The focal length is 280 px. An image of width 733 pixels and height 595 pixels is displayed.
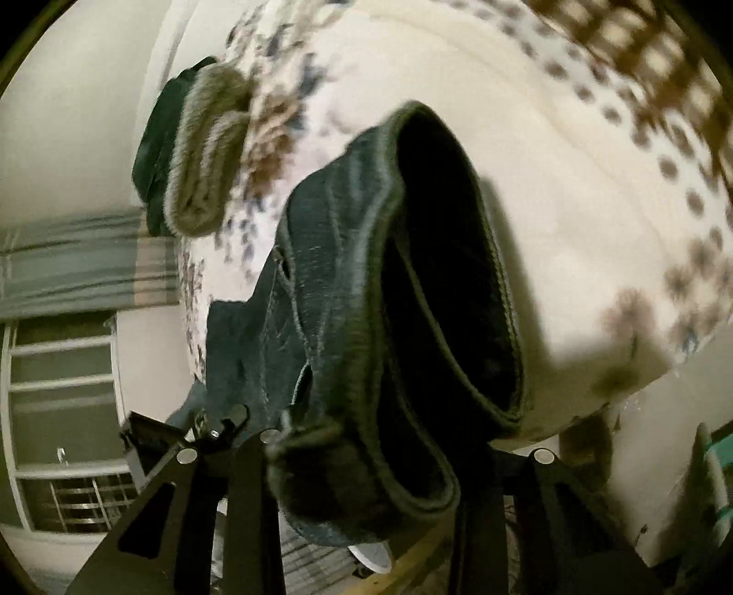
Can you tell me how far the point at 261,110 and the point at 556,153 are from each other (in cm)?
37.0

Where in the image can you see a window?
(60, 389)

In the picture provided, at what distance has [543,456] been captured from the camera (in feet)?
0.216

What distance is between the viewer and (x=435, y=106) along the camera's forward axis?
5.05 inches

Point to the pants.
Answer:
[330,298]

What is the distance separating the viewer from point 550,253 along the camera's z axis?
0.103 m

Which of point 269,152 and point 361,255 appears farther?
point 269,152

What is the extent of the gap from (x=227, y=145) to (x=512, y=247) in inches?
16.59

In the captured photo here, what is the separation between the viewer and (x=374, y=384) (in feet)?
0.201

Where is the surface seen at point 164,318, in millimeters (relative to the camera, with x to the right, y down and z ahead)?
(-1338, 57, 1529)

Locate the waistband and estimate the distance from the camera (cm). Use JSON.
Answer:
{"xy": [458, 274], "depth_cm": 10.2}

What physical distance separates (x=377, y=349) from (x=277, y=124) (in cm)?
32.0

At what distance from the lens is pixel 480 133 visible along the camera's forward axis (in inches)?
4.50

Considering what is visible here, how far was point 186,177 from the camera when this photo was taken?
329 mm

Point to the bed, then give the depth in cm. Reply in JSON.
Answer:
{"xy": [263, 156], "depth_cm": 29.8}

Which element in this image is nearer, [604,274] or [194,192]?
[604,274]

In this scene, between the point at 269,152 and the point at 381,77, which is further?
the point at 269,152

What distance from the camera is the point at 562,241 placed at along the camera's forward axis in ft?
0.320

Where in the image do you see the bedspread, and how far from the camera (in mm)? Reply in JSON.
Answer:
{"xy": [572, 228], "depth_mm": 93}

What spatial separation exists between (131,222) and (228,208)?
6.335ft

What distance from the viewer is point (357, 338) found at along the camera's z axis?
0.062 metres

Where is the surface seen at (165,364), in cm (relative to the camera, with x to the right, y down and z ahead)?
(-125.4, 34.1, 141.3)
